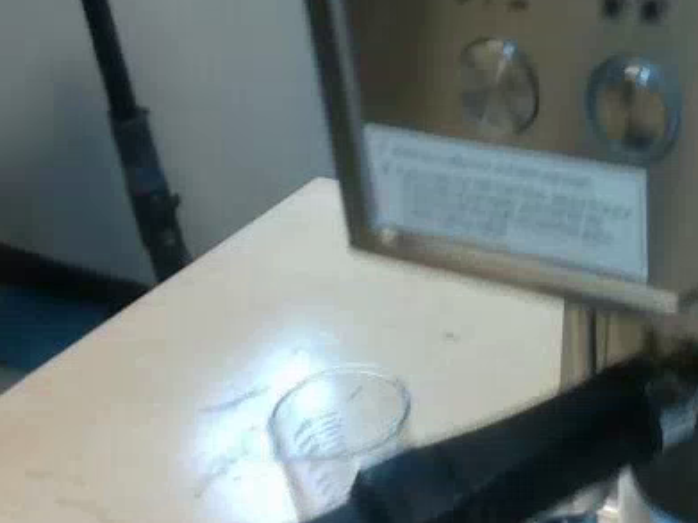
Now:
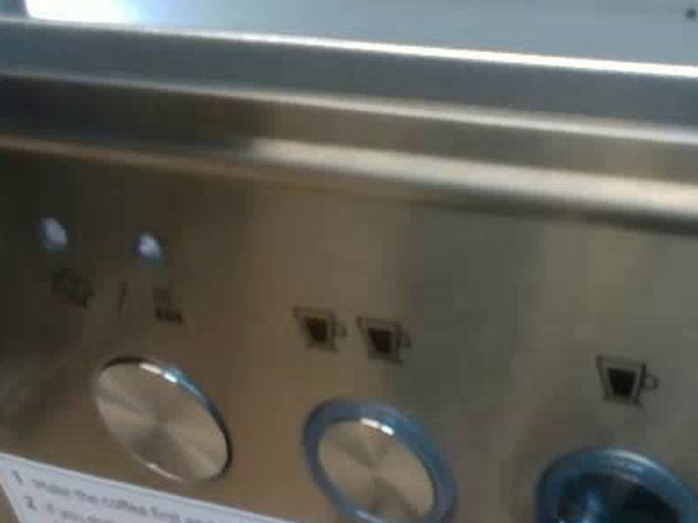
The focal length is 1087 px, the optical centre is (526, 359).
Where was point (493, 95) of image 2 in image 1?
out of view
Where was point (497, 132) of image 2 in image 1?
out of view
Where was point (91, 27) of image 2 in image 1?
out of view
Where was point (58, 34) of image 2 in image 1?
out of view
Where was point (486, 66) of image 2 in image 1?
out of view
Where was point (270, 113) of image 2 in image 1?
out of view
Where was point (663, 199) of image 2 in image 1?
out of view
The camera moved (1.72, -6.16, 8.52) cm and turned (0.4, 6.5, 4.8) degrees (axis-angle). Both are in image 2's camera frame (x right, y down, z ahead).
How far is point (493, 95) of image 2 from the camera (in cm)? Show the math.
Match in image 1: out of view, so can't triangulate
Depth by eye: about 10.0 cm
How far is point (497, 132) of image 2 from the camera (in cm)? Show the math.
Match in image 1: out of view, so can't triangulate
Depth by eye: about 10.1 cm
